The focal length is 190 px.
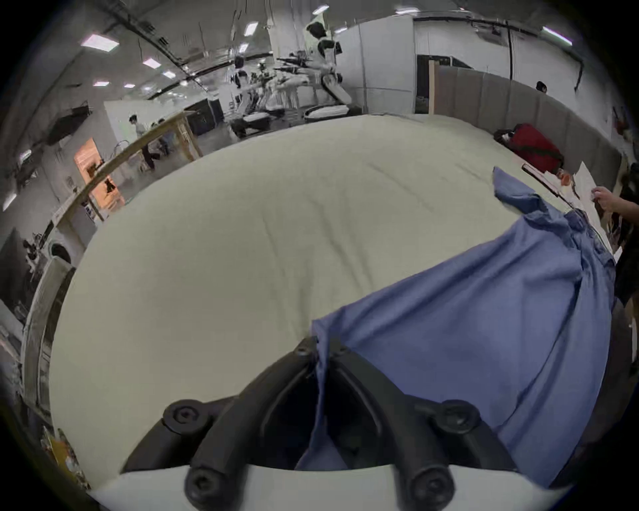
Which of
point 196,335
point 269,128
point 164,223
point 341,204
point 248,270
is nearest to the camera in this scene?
point 196,335

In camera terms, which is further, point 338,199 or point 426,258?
point 338,199

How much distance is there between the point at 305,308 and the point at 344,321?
0.125ft

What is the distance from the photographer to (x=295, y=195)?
26.9 cm

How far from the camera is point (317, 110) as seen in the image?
71.66 inches

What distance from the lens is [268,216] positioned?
24.2 cm

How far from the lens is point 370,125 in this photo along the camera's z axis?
0.557 meters

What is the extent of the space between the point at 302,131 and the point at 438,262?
2.124ft

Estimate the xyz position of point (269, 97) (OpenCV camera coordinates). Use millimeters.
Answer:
(-1161, -3652, 3256)

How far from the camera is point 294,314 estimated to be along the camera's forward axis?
0.148 meters

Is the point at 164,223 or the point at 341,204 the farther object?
the point at 164,223

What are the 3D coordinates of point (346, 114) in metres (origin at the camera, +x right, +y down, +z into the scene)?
(0.317, -1.682, 1.823)

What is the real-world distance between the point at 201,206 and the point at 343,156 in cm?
29.9

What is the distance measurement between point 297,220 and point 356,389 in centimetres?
19.6

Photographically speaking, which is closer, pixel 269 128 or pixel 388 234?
pixel 388 234

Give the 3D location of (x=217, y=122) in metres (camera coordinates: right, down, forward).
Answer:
(-3.986, -5.209, 5.492)

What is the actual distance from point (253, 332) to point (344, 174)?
0.891 ft

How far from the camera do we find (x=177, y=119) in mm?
863

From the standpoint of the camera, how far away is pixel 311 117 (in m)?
1.862

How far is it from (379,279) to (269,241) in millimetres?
127

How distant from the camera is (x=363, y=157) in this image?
1.126 ft

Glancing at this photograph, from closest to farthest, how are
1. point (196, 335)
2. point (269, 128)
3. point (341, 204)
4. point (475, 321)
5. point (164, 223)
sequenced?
1. point (475, 321)
2. point (196, 335)
3. point (341, 204)
4. point (164, 223)
5. point (269, 128)

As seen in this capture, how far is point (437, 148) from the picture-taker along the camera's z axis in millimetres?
376
